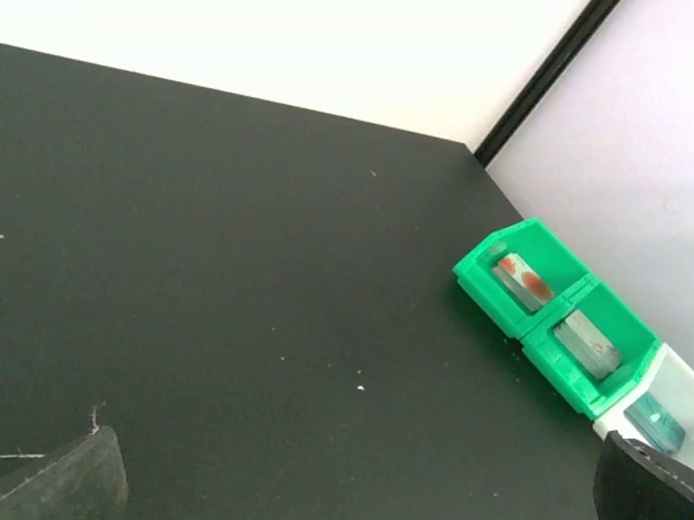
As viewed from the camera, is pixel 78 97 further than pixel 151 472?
Yes

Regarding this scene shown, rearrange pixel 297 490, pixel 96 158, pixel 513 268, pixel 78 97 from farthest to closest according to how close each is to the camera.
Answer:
pixel 513 268 → pixel 78 97 → pixel 96 158 → pixel 297 490

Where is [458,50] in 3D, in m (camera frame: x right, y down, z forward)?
(0.183, -0.343, 0.857)

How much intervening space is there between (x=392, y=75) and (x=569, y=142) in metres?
0.345

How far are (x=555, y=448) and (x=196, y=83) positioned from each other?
0.650 metres

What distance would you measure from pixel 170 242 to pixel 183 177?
10.2 centimetres

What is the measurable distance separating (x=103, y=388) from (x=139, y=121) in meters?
0.344

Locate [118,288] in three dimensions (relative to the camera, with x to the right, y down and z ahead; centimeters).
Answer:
(-19.1, 2.4, 43.3)

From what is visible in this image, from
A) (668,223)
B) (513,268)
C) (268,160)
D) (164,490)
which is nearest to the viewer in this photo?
(164,490)

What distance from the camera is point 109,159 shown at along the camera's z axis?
1.753ft

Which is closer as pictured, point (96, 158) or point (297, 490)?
point (297, 490)

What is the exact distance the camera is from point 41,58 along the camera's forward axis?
0.593m

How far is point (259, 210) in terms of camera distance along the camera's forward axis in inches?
23.14

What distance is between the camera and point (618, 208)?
33.31 inches

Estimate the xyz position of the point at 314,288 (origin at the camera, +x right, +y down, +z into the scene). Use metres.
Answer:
(-0.034, 0.030, 0.544)

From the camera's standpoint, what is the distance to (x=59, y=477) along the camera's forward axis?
7.5 cm

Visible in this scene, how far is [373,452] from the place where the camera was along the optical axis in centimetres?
43.9

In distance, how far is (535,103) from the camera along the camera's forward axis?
0.974 meters

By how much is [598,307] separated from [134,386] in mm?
602

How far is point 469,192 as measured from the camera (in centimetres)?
88.1

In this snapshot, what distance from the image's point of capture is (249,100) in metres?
0.744

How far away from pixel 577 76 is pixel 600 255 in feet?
1.056
